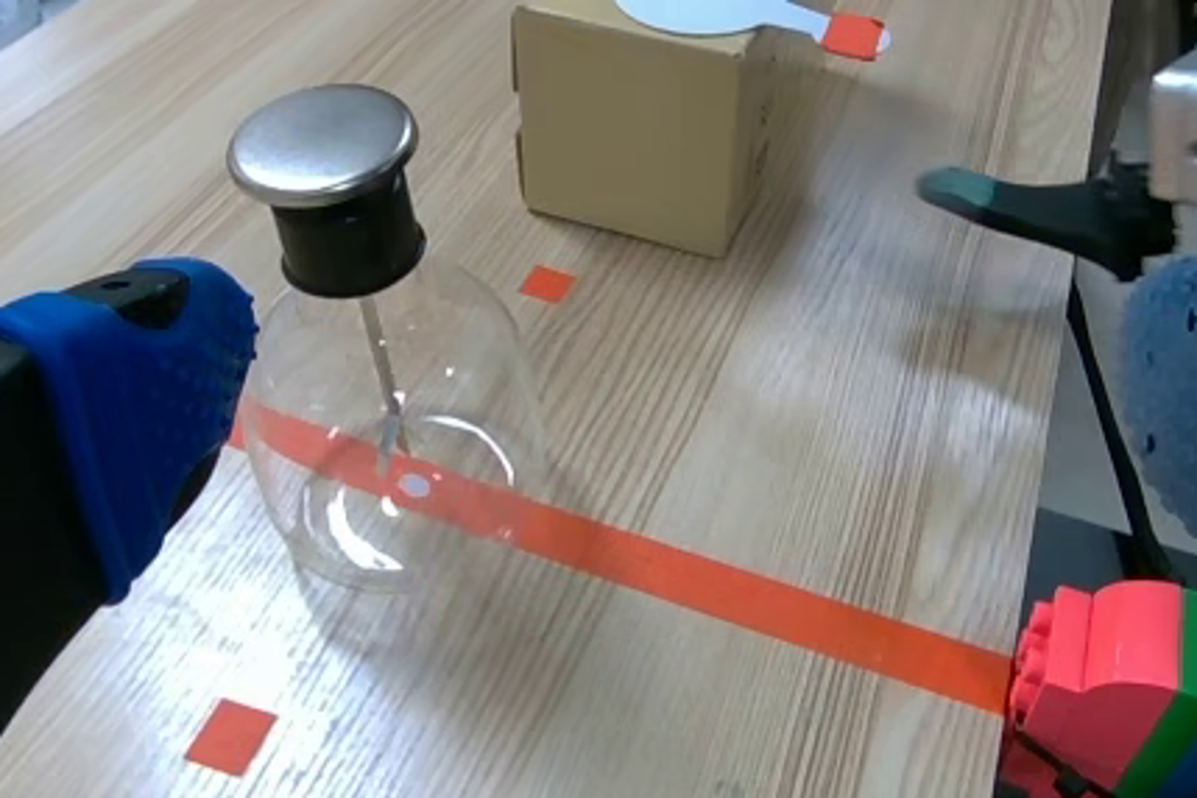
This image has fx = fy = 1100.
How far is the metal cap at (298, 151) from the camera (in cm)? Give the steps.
Actual span ≈ 4.8 cm
Edges: (229, 169), (413, 123)
Span in the image = sqrt((413 - 229)^2 + (169 - 123)^2) = 190 px
Depth = focal length * actual span / span in the image = 1100 * 4.8 / 190 = 27.8 cm
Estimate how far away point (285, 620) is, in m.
0.35
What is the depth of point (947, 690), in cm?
32.9
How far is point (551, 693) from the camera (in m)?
0.33
